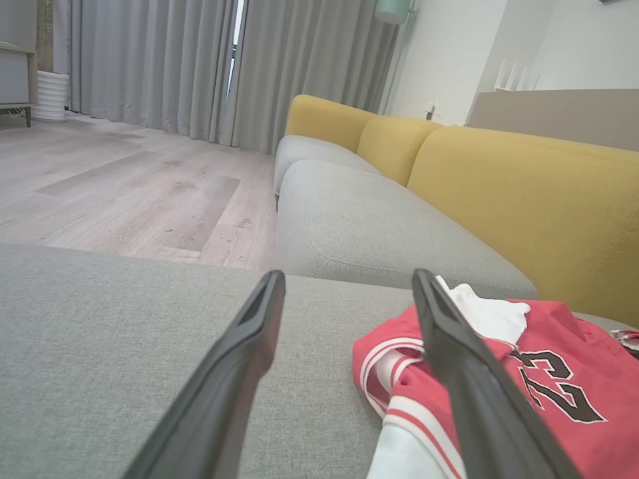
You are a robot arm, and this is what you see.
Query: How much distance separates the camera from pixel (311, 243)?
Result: 25.4 inches
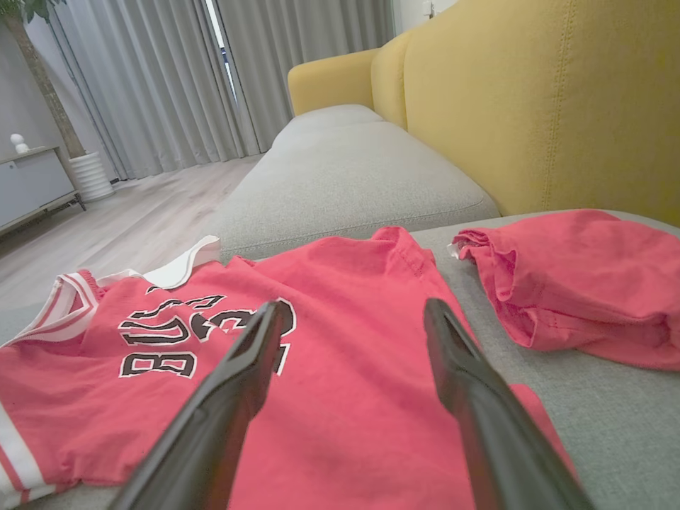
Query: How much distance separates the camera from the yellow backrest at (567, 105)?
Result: 18.4 inches
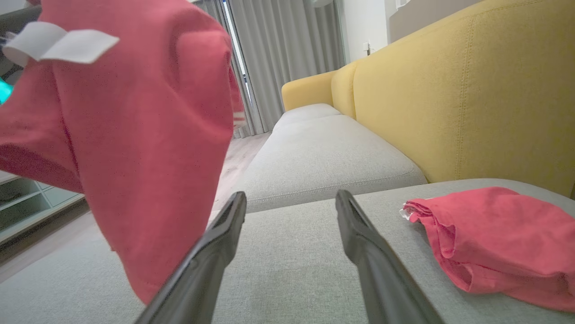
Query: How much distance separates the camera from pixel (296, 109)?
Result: 96.3 inches
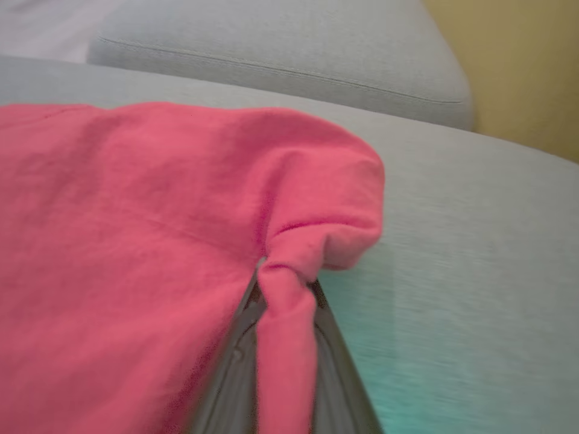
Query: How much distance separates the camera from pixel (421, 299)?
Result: 5.6 inches
